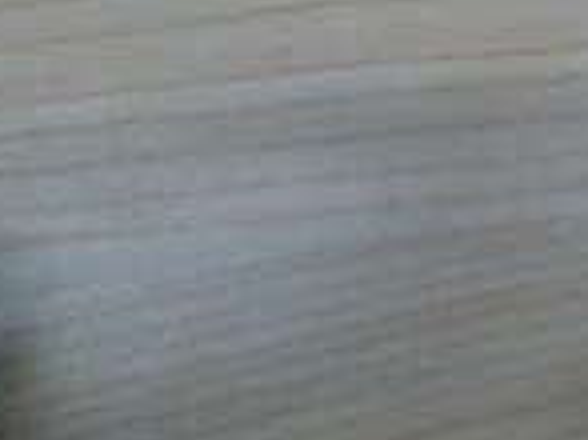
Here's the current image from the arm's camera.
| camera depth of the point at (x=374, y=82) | 11 centimetres. |
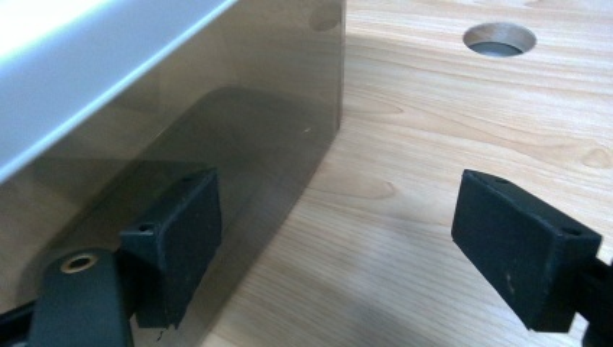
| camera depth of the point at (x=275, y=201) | 17 centimetres. |
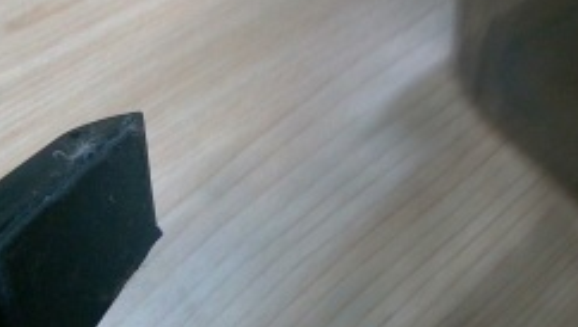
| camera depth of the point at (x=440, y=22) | 18 centimetres. |
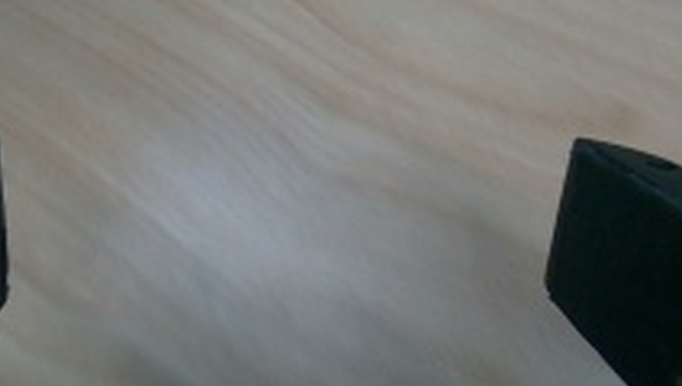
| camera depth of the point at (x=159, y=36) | 16 centimetres. |
